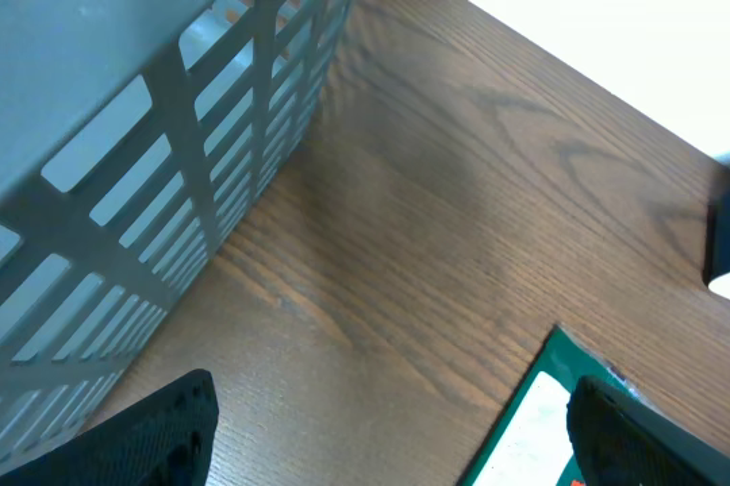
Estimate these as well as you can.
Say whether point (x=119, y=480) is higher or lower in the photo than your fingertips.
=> lower
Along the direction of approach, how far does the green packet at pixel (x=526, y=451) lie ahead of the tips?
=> 0.152 metres
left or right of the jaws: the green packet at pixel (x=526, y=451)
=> right
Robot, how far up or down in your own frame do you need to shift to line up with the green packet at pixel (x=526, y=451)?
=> down by 0.207 metres
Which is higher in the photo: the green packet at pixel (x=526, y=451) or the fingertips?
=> the fingertips
